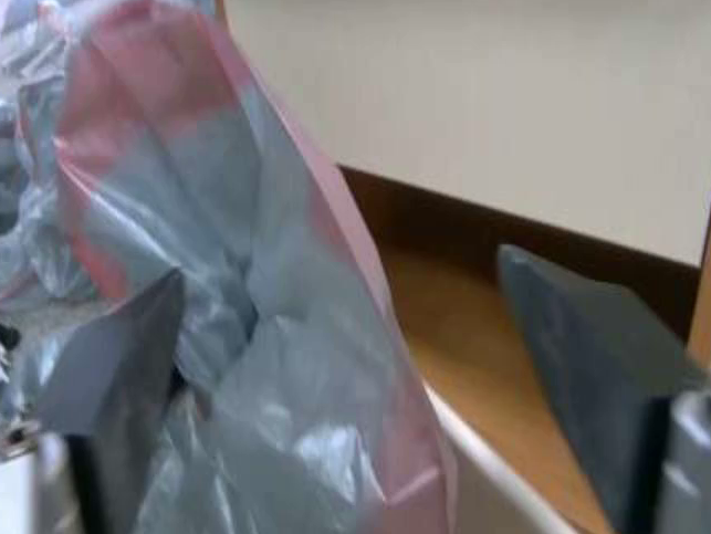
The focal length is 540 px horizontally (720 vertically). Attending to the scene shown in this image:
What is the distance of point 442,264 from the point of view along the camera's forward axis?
0.701 metres

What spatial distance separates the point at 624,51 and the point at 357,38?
0.597 ft

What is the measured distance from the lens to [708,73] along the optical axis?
289mm

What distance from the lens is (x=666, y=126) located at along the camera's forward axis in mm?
314

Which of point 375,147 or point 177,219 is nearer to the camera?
point 177,219

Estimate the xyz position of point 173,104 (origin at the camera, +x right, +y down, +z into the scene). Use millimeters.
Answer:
(-52, -35, 149)

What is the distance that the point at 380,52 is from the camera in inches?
15.82

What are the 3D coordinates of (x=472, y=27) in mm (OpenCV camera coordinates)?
(75, -117, 353)

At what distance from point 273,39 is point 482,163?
195mm

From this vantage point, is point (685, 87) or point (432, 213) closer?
point (685, 87)

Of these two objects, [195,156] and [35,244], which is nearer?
[195,156]

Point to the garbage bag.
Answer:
(269, 368)

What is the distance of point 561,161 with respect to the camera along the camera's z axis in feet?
1.190

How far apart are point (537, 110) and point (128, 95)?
0.912 ft

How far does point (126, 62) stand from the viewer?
14.4 cm

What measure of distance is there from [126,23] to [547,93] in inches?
10.80

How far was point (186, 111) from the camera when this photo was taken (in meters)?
0.150

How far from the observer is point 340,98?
444mm
